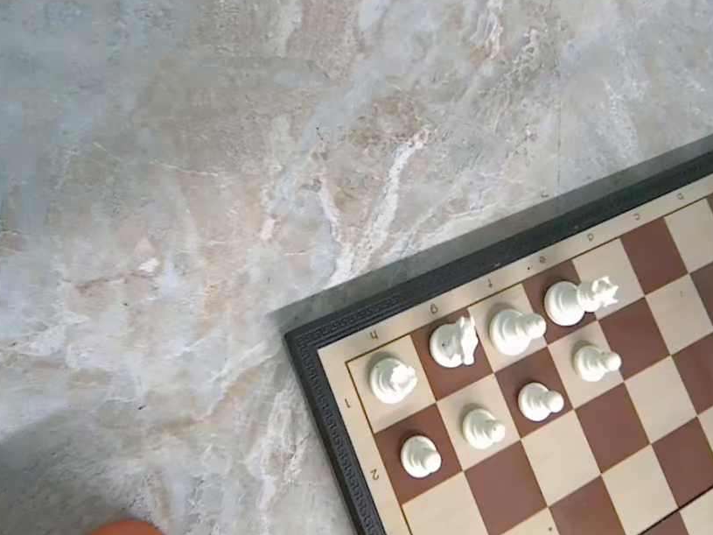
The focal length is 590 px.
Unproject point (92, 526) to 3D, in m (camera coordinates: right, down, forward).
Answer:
(-0.106, 0.098, 0.251)

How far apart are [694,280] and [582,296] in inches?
3.68

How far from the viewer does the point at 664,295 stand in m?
0.297

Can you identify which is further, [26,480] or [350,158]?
[350,158]

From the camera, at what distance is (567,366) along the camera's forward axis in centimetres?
28.0

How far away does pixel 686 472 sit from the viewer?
0.921 feet

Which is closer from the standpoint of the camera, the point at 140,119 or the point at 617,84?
the point at 140,119

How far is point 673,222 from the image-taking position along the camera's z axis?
30.7 cm

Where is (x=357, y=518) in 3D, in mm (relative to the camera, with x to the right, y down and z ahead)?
(1, 99, 252)

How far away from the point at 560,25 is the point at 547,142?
0.227 feet

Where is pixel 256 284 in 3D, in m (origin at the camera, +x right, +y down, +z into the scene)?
(-0.045, 0.007, 0.279)

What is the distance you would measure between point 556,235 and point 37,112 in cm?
24.9

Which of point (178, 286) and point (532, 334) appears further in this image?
point (178, 286)

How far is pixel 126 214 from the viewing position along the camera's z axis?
274 mm

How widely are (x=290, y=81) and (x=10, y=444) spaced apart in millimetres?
192

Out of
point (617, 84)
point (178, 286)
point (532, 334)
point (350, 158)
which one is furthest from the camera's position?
point (617, 84)

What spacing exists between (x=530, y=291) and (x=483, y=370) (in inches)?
1.76

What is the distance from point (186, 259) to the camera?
27.6 centimetres

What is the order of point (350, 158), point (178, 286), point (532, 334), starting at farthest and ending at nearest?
point (350, 158), point (178, 286), point (532, 334)

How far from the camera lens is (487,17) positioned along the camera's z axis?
0.326 metres

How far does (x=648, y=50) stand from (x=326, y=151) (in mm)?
207

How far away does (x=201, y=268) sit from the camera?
27.6 cm

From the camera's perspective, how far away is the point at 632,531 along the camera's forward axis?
0.889 feet
